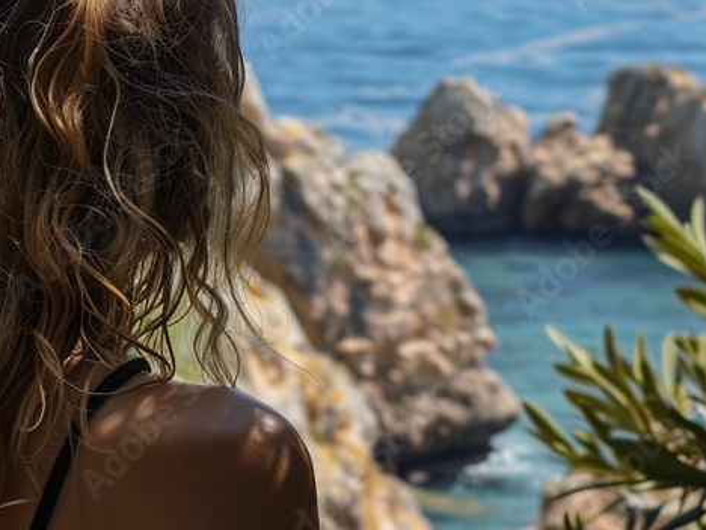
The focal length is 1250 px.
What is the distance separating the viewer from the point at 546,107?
997 inches

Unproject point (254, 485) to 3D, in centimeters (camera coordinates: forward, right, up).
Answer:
(73, -6, -13)

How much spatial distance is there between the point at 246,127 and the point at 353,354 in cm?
765

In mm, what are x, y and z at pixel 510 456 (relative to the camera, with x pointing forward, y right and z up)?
(11476, 1397, -1708)

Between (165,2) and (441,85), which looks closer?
(165,2)

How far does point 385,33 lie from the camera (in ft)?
100

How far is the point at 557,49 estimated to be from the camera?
2838 centimetres

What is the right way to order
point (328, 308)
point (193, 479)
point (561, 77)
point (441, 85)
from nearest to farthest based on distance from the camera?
point (193, 479), point (328, 308), point (441, 85), point (561, 77)

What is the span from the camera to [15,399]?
2.61ft

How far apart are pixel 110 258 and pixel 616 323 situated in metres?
14.3

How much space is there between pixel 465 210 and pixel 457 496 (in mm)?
4763

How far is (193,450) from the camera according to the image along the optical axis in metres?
0.73

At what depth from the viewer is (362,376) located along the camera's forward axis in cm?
870

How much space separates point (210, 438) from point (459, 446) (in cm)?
1011

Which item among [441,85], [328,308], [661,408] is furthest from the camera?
[441,85]

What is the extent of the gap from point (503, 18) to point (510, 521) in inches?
864

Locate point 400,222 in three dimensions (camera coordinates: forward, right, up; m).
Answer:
(8.50, 0.31, 0.29)

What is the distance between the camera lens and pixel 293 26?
372 cm

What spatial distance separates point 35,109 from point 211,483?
260 millimetres

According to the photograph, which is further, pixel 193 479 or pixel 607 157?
pixel 607 157

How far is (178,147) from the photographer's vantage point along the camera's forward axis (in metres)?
0.84

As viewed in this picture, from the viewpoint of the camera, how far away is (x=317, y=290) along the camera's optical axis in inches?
294

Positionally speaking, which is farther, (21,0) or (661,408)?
(661,408)
